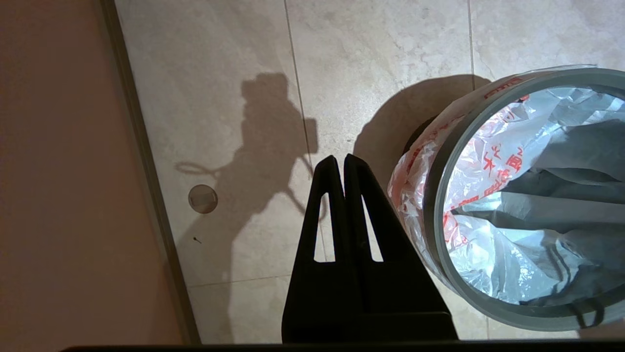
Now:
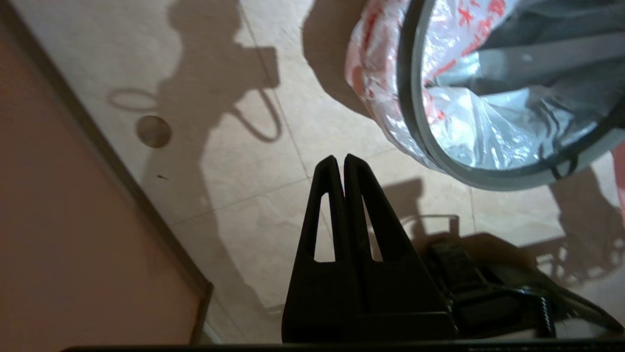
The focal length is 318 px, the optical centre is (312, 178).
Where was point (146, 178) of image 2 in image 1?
[183, 238]
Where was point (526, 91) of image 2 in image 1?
[541, 232]
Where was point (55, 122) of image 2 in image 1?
[130, 176]
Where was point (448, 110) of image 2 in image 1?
[470, 237]
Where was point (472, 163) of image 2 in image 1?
[490, 292]
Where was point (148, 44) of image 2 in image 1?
[222, 129]
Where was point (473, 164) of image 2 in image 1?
[490, 293]
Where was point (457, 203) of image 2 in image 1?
[472, 329]
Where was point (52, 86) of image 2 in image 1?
[137, 147]
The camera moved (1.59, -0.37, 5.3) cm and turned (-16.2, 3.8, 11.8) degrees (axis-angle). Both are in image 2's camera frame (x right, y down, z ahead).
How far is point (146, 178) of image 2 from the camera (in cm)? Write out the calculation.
In image 1: (183, 238)
Lens distortion: small
Without the rotation = (183, 238) rotated by (16.2, -3.8, -11.8) degrees = (167, 176)
Disparity in x = 167 - 146 = 21 px
Pixels from centre = 167 - 312 = -145 px
Depth = (focal length * move right - pixels from centre * move ahead) / disparity = (318 * 1.59 - (-145) * 5.3) / 21 = (505.62 - (-768.5)) / 21 = 1274.12 / 21 = 60.7 cm
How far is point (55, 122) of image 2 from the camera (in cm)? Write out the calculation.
In image 1: (130, 176)
Lens distortion: small
Without the rotation = (130, 176) rotated by (16.2, -3.8, -11.8) degrees = (90, 125)
Disparity in x = 90 - 55 = 35 px
Pixels from centre = 90 - 312 = -222 px
Depth = (focal length * move right - pixels from centre * move ahead) / disparity = (318 * 1.59 - (-222) * 5.3) / 35 = (505.62 - (-1176.6)) / 35 = 1682.22 / 35 = 48.1 cm
